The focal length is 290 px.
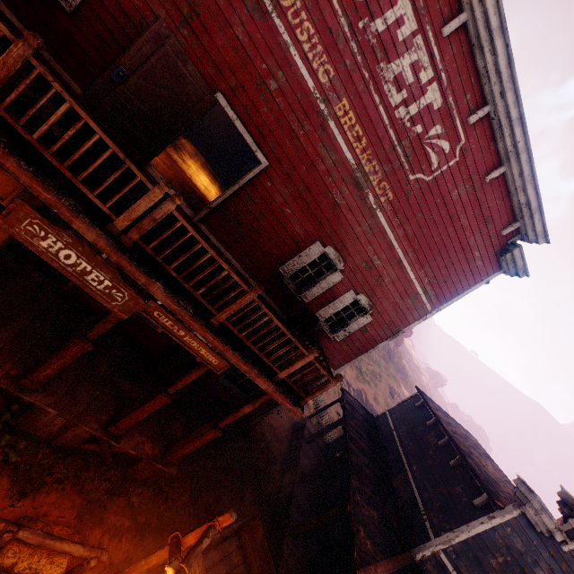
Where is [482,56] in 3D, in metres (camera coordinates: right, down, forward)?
(4.35, -5.13, 6.39)

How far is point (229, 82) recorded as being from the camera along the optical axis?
605 centimetres

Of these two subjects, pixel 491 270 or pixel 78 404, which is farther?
pixel 491 270

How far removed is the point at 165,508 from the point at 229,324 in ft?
19.7

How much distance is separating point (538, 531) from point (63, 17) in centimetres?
1604

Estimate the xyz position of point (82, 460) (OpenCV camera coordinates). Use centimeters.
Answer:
(-472, 400, 661)

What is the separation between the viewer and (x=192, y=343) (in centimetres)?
517

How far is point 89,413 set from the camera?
250 inches

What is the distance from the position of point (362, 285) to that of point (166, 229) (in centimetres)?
583

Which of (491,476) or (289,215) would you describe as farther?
(491,476)

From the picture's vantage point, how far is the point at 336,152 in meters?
7.02

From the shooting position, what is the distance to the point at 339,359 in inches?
404

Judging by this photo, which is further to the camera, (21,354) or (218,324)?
(21,354)

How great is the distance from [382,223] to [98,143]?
6.85 meters

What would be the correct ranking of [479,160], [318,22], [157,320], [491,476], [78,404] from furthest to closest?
[491,476], [479,160], [78,404], [318,22], [157,320]

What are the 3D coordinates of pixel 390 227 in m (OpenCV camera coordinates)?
(2.94, -1.69, 8.15)

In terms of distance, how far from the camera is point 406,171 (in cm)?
747

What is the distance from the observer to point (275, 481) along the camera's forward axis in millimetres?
12359

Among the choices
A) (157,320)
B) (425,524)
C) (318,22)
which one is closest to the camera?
(157,320)

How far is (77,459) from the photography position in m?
6.55

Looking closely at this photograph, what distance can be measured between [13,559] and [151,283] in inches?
193

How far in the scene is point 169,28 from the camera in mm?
5531

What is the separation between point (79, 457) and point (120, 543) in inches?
81.5
